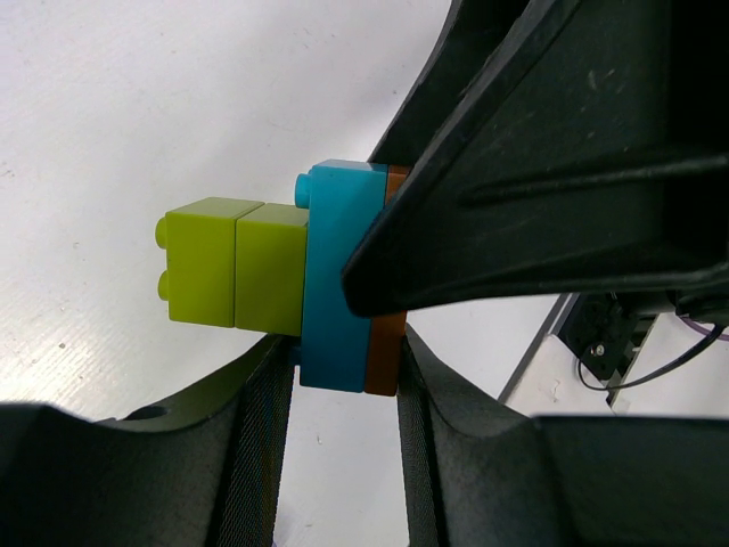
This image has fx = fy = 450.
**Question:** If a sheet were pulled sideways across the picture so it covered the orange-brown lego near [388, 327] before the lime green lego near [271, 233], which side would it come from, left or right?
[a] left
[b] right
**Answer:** [b] right

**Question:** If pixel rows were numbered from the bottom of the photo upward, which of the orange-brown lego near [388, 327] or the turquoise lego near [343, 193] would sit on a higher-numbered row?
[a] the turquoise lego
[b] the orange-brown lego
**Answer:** [a] the turquoise lego

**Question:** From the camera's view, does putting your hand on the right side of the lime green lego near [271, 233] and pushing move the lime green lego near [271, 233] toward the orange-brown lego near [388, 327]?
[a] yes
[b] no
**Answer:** [b] no

